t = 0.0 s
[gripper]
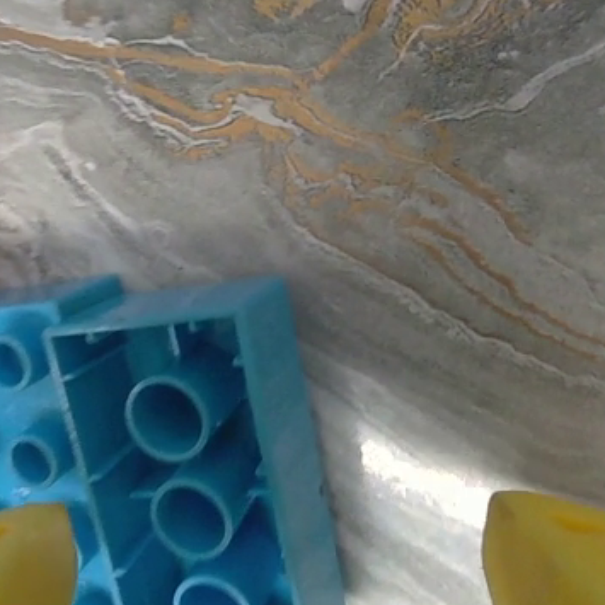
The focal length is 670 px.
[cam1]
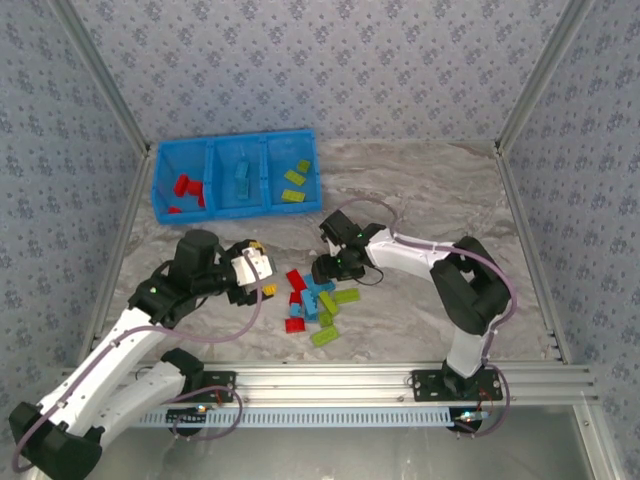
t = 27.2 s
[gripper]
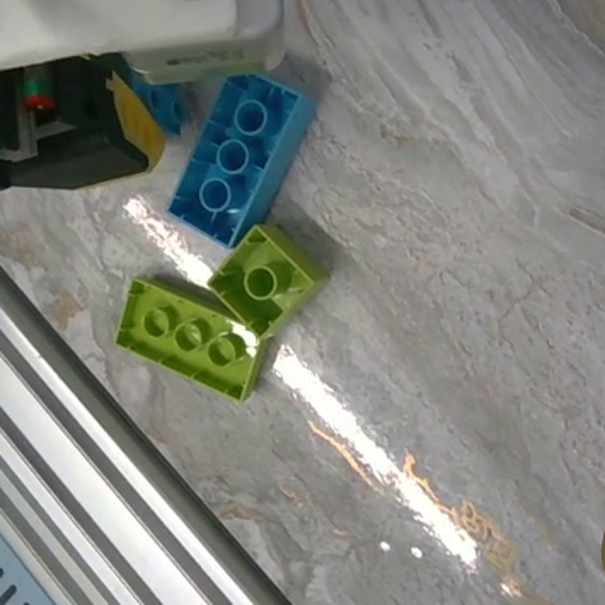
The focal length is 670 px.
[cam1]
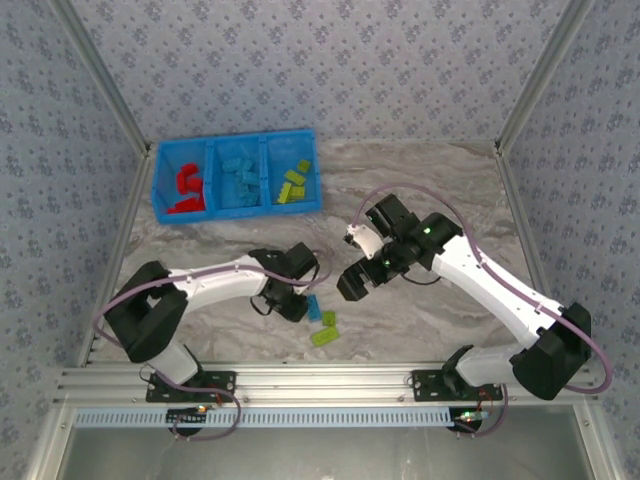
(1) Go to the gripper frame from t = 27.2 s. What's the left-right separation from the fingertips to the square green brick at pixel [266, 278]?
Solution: Left 2mm
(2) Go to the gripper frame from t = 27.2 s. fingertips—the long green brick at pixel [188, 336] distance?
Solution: 193mm
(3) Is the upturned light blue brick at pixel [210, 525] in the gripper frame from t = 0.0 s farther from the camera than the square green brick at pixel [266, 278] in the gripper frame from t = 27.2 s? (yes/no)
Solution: No
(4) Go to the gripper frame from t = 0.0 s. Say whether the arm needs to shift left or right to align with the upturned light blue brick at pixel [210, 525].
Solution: Left
